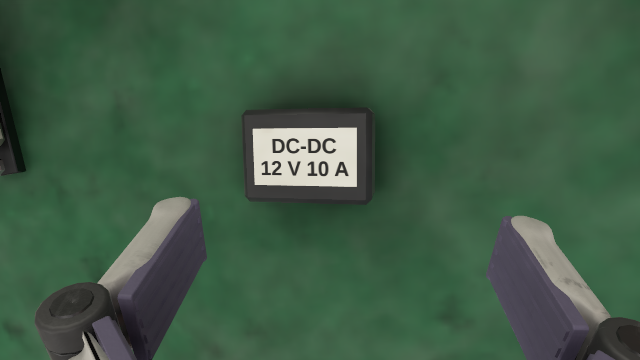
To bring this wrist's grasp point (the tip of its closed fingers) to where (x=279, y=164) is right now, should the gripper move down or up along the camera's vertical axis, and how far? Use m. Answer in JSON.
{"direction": "up", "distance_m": 0.027}

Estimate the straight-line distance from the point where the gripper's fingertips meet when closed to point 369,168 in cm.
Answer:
7.6

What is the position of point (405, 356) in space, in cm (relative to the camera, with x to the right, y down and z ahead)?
(5.2, 10.7, 24.4)

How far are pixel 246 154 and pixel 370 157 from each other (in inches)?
2.60

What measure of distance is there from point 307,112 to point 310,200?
0.151ft

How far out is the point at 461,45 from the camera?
212 millimetres

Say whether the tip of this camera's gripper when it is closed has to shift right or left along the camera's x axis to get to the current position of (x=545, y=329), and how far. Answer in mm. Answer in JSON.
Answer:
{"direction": "right", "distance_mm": 46}

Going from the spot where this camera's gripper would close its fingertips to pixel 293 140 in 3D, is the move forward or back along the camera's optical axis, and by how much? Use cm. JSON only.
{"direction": "forward", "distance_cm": 7.4}

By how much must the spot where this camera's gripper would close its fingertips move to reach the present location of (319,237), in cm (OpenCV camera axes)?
(-0.9, 1.6, 10.9)

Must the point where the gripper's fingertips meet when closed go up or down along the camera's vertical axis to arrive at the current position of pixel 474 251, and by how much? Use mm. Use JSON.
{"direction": "down", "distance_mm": 22}

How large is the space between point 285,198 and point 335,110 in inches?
2.10

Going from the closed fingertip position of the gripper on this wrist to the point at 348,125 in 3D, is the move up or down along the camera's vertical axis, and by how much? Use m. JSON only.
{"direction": "up", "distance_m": 0.046}

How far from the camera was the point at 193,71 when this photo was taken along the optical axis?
0.801ft

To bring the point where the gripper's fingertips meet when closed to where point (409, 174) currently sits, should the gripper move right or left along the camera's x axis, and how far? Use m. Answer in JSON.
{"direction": "right", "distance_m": 0.042}

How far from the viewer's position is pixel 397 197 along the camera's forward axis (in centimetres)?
23.1

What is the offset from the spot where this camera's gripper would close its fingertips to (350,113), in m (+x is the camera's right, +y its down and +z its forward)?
(0.007, -0.052, 0.066)

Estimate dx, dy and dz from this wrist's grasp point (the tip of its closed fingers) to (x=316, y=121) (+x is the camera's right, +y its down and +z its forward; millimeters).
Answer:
(-11, -49, 70)

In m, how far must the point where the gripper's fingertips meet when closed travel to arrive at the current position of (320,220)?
0.108

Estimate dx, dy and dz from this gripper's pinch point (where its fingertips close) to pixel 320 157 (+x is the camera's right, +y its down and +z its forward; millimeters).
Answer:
(-8, -30, 72)

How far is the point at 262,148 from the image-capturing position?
0.213 meters
